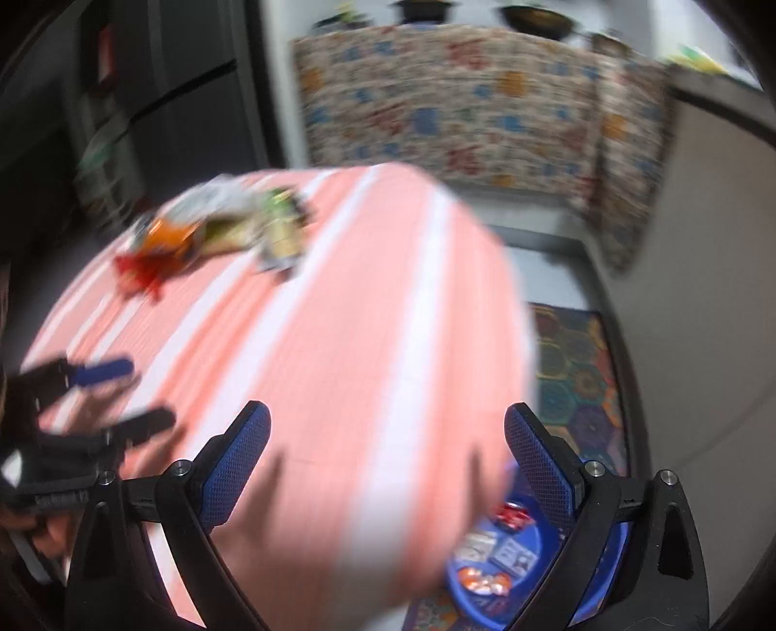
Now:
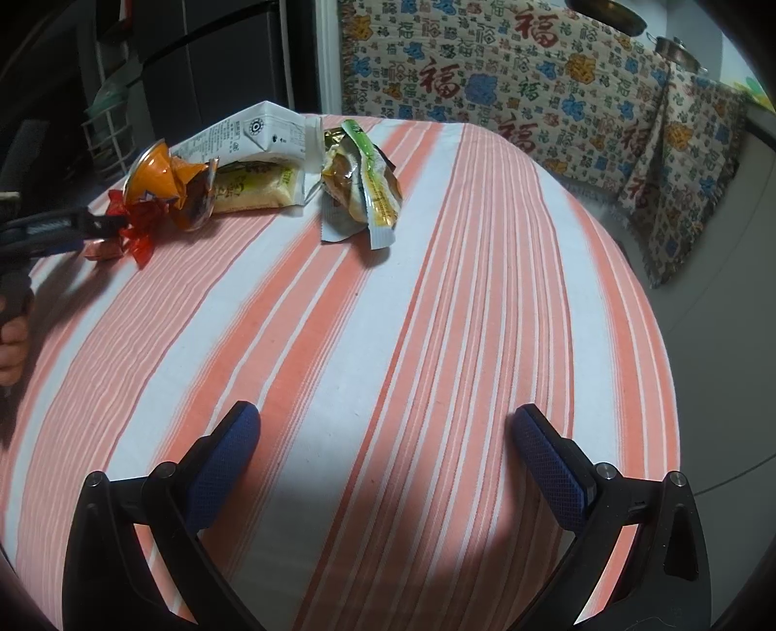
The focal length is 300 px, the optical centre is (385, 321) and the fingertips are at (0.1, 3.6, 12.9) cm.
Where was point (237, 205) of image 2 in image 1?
[212, 249]
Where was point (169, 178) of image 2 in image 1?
[173, 236]
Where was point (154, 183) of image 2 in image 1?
[162, 240]
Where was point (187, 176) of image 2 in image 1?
[185, 233]
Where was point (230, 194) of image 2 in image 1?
[205, 244]
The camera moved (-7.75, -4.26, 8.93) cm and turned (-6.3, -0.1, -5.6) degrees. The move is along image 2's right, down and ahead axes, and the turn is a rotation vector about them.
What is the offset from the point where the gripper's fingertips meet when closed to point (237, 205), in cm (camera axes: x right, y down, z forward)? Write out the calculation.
Same point in image 1: (212, 249)
Lens distortion: too large to triangulate
Depth ≈ 18.5 cm
Right of the camera ≈ -10.6 cm
Down from the camera ≈ -8.3 cm
Offset = (right, down, depth) − fingertips = (-10.6, -8.3, 18.5) − (0.1, 3.6, 12.9) = (-10.7, -11.9, 5.6) cm
Between the fingers? no
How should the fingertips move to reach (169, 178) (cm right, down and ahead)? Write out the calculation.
Same point in image 1: (173, 236)
Lens distortion: too large to triangulate
Depth ≈ 13.3 cm
Right of the camera ≈ -13.2 cm
Down from the camera ≈ -8.8 cm
Offset = (right, down, depth) − fingertips = (-13.2, -8.8, 13.3) − (0.1, 3.6, 12.9) = (-13.3, -12.4, 0.4) cm
Between the fingers? no
